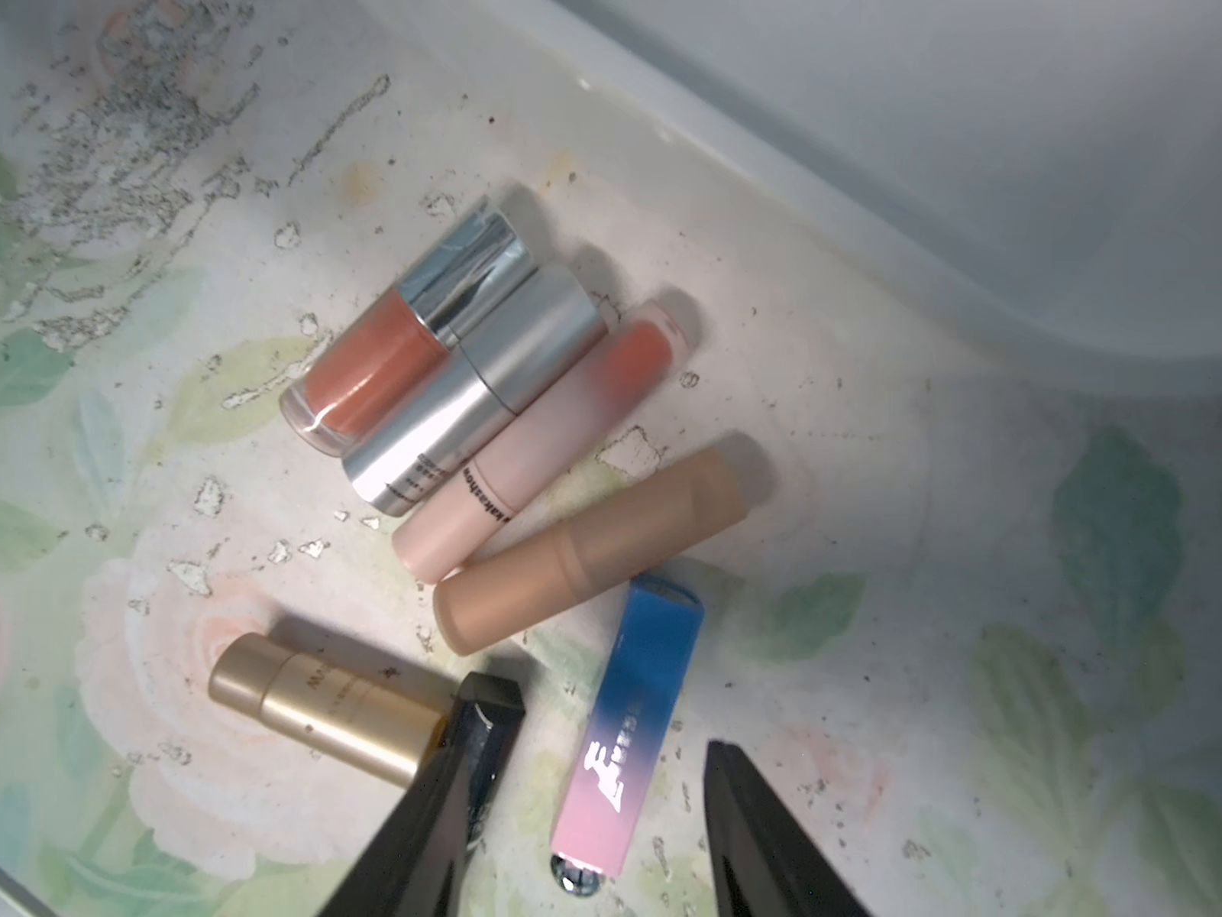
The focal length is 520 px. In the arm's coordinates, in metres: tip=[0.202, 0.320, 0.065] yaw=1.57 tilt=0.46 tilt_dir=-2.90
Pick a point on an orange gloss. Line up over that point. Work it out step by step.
Orange gloss: at (405, 349)
Where the gripper would land: (592, 688)
Error right in the picture ≈ -0.049 m
Error up in the picture ≈ 0.080 m
Picture right, in the arm's axes = (cos(yaw), sin(yaw)) = (cos(1.57), sin(1.57)) = (0.001, 1.000)
Picture up, in the arm's axes = (-sin(yaw), cos(yaw)) = (-1.000, 0.001)
Move = error right * picture right + error up * picture up = -0.049 * (0.001, 1.000) + 0.080 * (-1.000, 0.001) = (-0.080, -0.049) m
Target = tip + move = (0.202, 0.320) + (-0.080, -0.049) = (0.122, 0.271) m
Distance to move = sqrt((-0.080)^2 + (-0.049)^2) = 0.094 m
Lined up before moving (within 0.02 m)? 0.094 >= 0.02, so no
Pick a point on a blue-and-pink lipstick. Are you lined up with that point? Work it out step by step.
Blue-and-pink lipstick: at (635, 714)
Where the gripper would land: (592, 688)
Error right in the picture ≈ 0.011 m
Error up in the picture ≈ -0.005 m
Picture right, in the arm's axes = (cos(yaw), sin(yaw)) = (cos(1.57), sin(1.57)) = (0.001, 1.000)
Picture up, in the arm's axes = (-sin(yaw), cos(yaw)) = (-1.000, 0.001)
Move = error right * picture right + error up * picture up = 0.011 * (0.001, 1.000) + (-0.005) * (-1.000, 0.001) = (0.005, 0.011) m
Target = tip + move = (0.202, 0.320) + (0.005, 0.011) = (0.207, 0.331) m
Distance to move = sqrt(0.005^2 + 0.011^2) = 0.012 m
Lined up (within 0.02 m)? 0.012 < 0.02, so yes
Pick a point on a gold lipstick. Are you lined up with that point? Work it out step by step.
Gold lipstick: at (325, 707)
Where the gripper would land: (592, 688)
Error right in the picture ≈ -0.073 m
Error up in the picture ≈ -0.010 m
Picture right, in the arm's axes = (cos(yaw), sin(yaw)) = (cos(1.57), sin(1.57)) = (0.001, 1.000)
Picture up, in the arm's axes = (-sin(yaw), cos(yaw)) = (-1.000, 0.001)
Move = error right * picture right + error up * picture up = -0.073 * (0.001, 1.000) + (-0.010) * (-1.000, 0.001) = (0.010, -0.073) m
Target = tip + move = (0.202, 0.320) + (0.010, -0.073) = (0.212, 0.247) m
Distance to move = sqrt(0.010^2 + (-0.073)^2) = 0.074 m
Lined up (within 0.02 m)? 0.074 >= 0.02, so no
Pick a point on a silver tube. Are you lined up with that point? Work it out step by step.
Silver tube: at (474, 390)
Where the gripper would land: (592, 688)
Error right in the picture ≈ -0.030 m
Error up in the picture ≈ 0.070 m
Picture right, in the arm's axes = (cos(yaw), sin(yaw)) = (cos(1.57), sin(1.57)) = (0.001, 1.000)
Picture up, in the arm's axes = (-sin(yaw), cos(yaw)) = (-1.000, 0.001)
Move = error right * picture right + error up * picture up = -0.030 * (0.001, 1.000) + 0.070 * (-1.000, 0.001) = (-0.070, -0.030) m
Target = tip + move = (0.202, 0.320) + (-0.070, -0.030) = (0.132, 0.290) m
Distance to move = sqrt((-0.070)^2 + (-0.030)^2) = 0.076 m
Lined up (within 0.02 m)? 0.076 >= 0.02, so no
